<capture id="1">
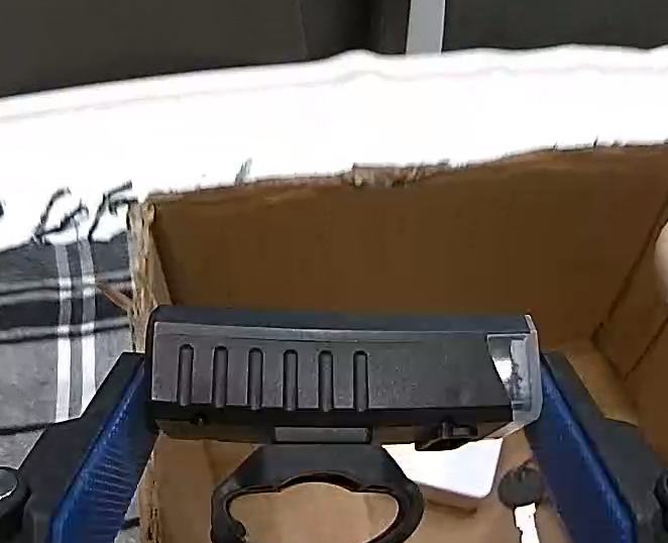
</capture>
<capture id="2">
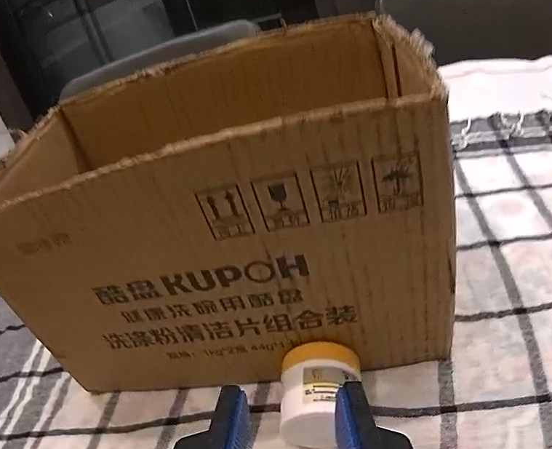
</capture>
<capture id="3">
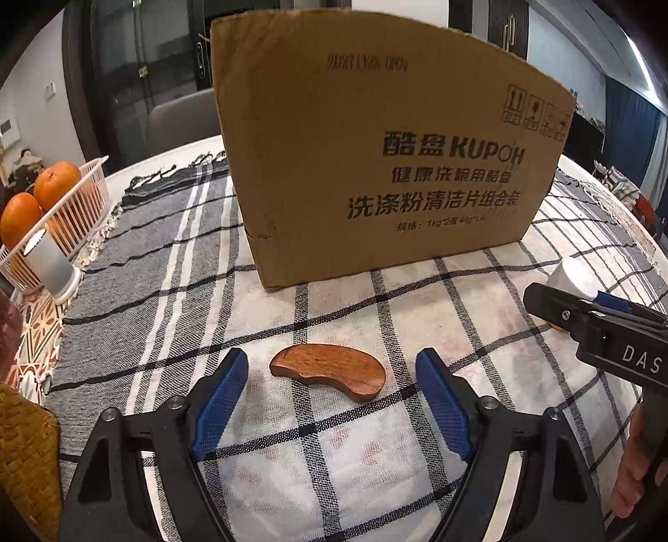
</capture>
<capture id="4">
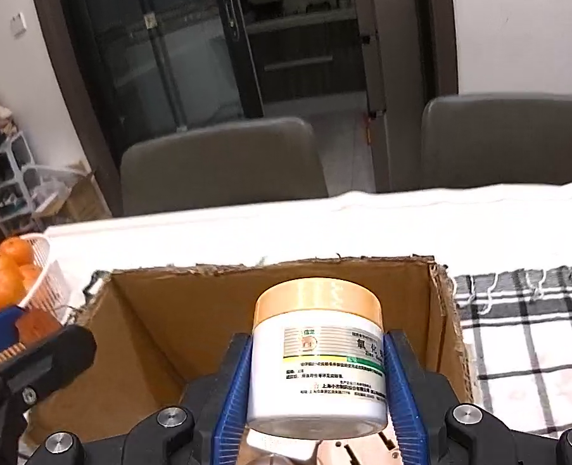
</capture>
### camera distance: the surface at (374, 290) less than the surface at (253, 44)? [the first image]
Yes

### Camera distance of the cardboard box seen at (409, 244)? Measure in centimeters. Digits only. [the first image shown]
24.0

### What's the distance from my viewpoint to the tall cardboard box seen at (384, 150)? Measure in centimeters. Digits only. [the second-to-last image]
10.3

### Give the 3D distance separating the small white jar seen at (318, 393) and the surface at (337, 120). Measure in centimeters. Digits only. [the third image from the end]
11.7

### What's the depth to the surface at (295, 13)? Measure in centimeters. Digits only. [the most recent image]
297.7

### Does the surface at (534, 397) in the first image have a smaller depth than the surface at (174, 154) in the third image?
Yes

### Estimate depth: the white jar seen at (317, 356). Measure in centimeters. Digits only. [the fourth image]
9.2

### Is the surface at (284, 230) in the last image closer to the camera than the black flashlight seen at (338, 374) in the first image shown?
No

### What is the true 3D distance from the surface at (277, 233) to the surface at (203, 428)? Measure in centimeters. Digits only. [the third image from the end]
13.0

